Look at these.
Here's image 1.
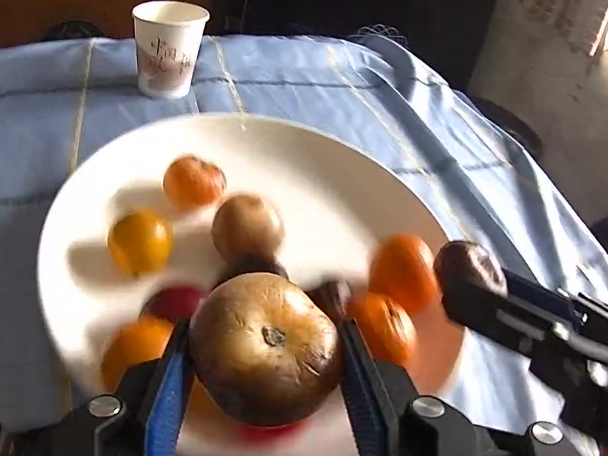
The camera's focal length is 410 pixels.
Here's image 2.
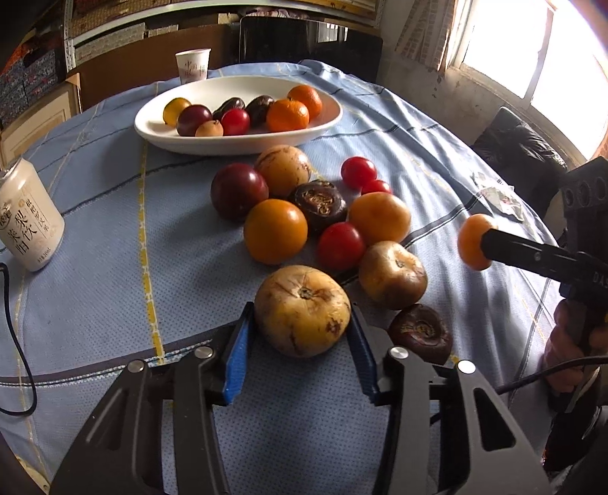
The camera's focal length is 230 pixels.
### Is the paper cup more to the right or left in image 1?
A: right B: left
B

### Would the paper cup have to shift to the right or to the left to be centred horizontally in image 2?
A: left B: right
B

